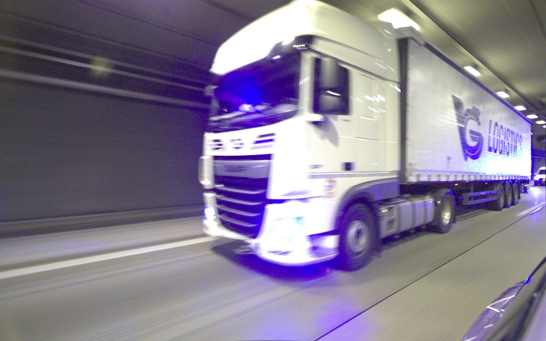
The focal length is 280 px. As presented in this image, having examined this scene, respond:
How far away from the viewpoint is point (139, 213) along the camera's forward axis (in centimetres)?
833

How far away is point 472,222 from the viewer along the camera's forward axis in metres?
7.70

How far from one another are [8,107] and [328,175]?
7.82 meters

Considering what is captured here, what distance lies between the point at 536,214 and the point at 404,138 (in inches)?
293

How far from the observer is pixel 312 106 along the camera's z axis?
3.77m

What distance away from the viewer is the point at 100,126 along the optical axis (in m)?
8.01

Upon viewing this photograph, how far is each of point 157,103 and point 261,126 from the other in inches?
232

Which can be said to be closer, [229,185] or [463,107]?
[229,185]

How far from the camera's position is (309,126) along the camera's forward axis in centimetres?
371

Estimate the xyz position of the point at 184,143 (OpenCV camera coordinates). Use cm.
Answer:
(-287, -79, 962)

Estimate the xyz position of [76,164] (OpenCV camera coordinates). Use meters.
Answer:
(-5.21, -0.06, 7.62)

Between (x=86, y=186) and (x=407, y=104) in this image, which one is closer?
(x=407, y=104)

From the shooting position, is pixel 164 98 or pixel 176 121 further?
pixel 176 121

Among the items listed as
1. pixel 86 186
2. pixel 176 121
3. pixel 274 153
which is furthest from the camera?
pixel 176 121

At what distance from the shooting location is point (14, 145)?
6842mm

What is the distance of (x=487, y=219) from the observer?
26.8ft

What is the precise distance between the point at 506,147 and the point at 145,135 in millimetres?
12524

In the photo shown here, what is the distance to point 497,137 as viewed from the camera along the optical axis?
9.38m

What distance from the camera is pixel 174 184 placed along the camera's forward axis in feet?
30.7

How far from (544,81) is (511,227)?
29.2 ft

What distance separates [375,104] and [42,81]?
7.73 meters

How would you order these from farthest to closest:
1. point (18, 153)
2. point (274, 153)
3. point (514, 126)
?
point (514, 126)
point (18, 153)
point (274, 153)

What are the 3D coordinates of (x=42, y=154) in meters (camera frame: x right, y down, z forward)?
(-5.75, -0.32, 7.16)
